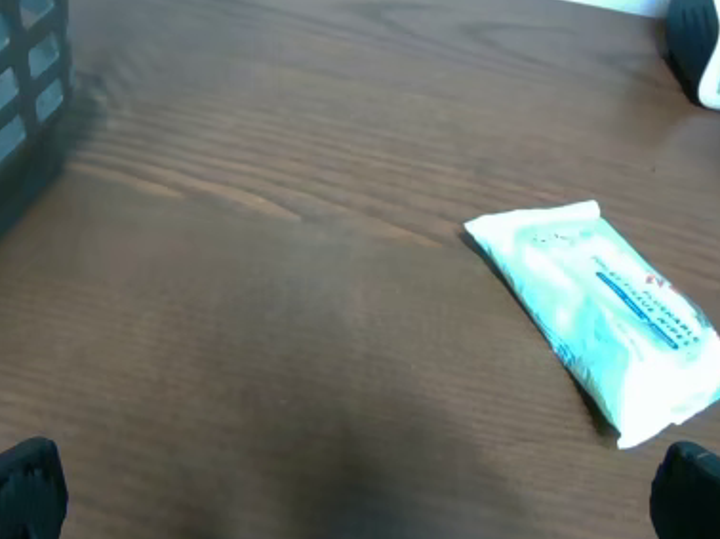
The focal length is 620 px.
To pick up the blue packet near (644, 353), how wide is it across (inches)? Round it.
2in.
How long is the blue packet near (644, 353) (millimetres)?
116mm.
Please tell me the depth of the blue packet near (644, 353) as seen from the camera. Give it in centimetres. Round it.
25cm.
